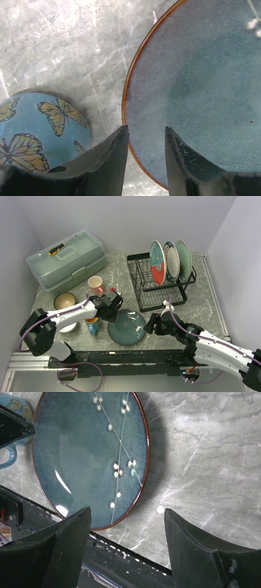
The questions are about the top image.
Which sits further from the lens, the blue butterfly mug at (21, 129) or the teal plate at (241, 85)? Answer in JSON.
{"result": "teal plate"}
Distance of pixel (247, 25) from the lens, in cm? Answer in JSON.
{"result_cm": 14.2}
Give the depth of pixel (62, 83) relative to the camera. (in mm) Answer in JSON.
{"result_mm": 185}
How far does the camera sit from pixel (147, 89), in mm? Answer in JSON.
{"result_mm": 161}
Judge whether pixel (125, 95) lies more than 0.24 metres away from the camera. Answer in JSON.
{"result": false}
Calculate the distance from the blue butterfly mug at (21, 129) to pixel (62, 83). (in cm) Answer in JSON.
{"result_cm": 5.8}
